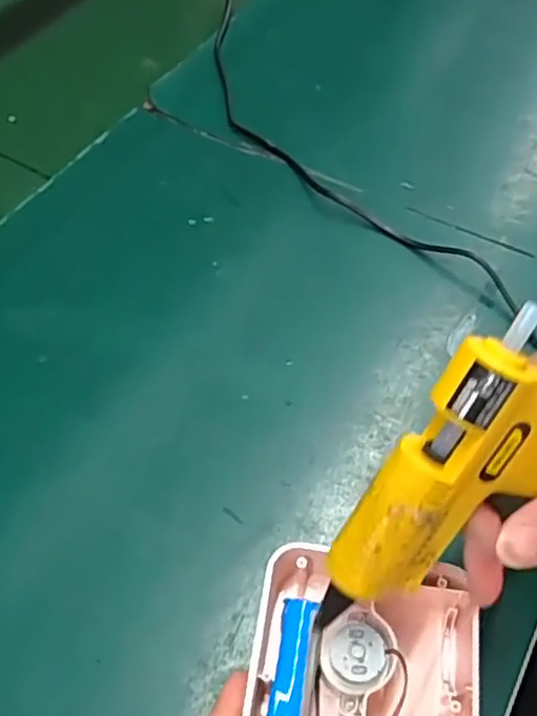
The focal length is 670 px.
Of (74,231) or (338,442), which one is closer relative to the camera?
(338,442)

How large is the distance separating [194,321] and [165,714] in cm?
23.7

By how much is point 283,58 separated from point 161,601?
48.5cm

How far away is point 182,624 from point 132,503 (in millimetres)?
75

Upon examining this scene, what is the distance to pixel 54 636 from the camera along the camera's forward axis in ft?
1.105

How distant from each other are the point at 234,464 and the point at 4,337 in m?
0.177

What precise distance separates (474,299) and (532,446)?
0.227 m

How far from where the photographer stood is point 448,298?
461mm

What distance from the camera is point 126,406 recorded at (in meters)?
0.417

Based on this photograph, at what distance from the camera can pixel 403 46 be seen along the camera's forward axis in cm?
65.4

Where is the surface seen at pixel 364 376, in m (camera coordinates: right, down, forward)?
(0.061, 0.012, 0.422)

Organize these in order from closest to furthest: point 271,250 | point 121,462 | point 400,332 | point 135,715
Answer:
1. point 135,715
2. point 121,462
3. point 400,332
4. point 271,250

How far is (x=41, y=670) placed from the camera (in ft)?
1.076

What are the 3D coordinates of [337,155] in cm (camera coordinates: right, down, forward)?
(5.7, -16.4, 54.8)

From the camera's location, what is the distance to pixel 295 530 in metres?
0.363

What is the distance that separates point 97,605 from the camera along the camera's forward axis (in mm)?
346

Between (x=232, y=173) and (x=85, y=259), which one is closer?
(x=85, y=259)

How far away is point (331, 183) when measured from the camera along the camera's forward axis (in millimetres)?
522

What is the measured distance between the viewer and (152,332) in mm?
449

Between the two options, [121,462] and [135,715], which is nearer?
[135,715]

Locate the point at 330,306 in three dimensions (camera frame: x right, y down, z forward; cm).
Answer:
(4.3, -3.5, 45.6)

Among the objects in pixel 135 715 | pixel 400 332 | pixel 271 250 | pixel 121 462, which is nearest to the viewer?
pixel 135 715

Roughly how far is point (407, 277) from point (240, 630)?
263mm
